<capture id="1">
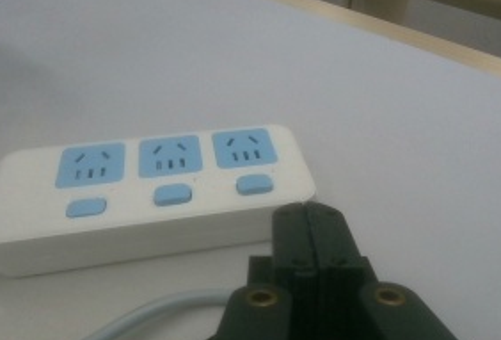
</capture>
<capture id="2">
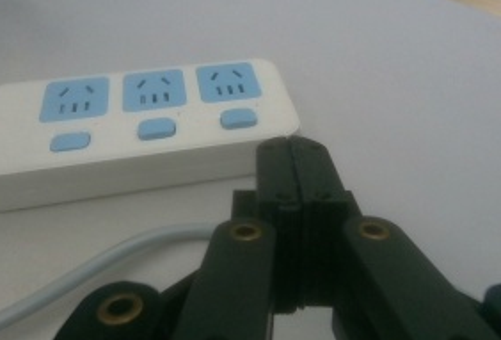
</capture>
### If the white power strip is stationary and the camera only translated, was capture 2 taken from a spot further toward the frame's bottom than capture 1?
yes

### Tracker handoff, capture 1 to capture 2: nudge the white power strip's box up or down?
up

